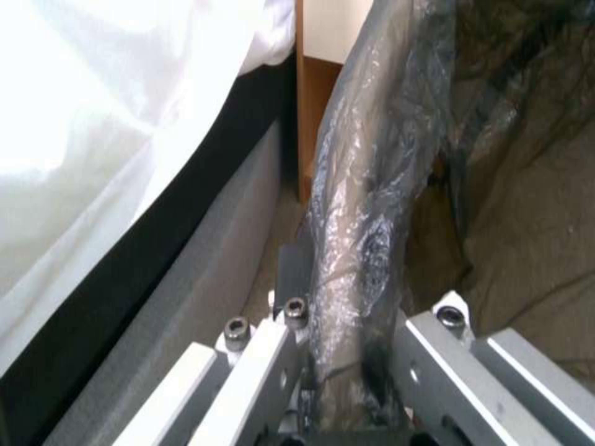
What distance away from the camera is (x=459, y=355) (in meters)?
0.075

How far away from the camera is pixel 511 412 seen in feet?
0.204

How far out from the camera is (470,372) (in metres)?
0.071

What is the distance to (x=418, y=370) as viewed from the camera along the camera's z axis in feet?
0.274

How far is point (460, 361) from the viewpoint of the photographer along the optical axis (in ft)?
0.242

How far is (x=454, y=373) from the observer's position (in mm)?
71

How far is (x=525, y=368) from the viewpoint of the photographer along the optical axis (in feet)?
0.236

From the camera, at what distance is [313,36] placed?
62.9 cm

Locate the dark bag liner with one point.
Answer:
(366,204)
